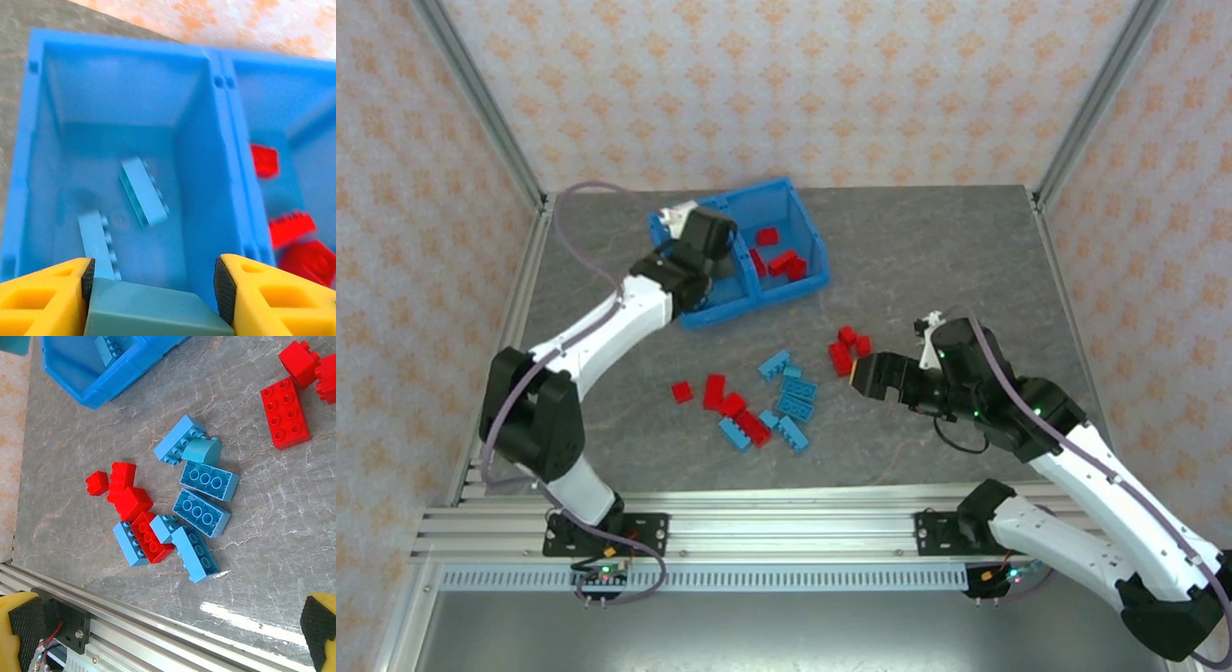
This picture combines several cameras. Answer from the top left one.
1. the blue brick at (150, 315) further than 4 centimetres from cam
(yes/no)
yes
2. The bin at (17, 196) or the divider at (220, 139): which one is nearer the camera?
bin
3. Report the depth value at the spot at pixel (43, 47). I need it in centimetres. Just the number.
19.7
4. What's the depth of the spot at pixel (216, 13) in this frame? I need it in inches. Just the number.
14.1
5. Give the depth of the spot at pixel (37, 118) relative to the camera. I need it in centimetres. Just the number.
18.4
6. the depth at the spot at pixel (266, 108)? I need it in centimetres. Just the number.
30.9
